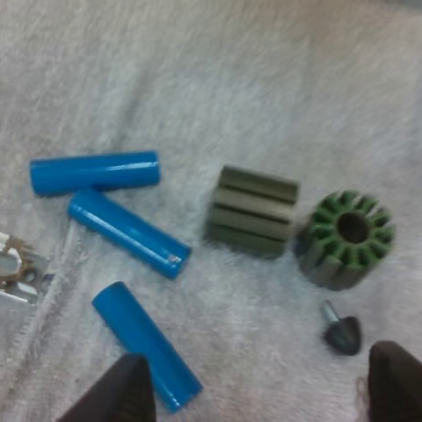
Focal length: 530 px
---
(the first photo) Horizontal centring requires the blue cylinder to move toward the right.
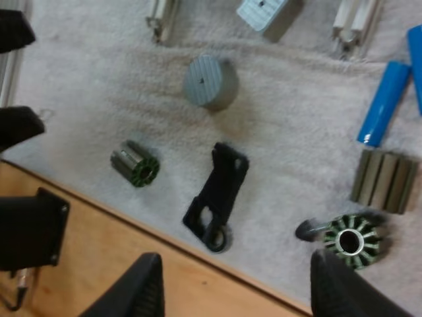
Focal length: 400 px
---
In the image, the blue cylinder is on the right.
